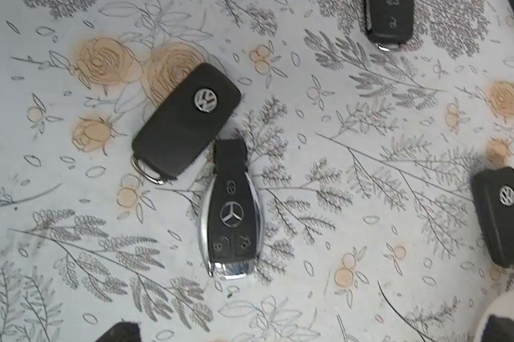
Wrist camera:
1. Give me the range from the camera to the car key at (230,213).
208 mm
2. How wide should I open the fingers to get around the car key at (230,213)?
33 mm
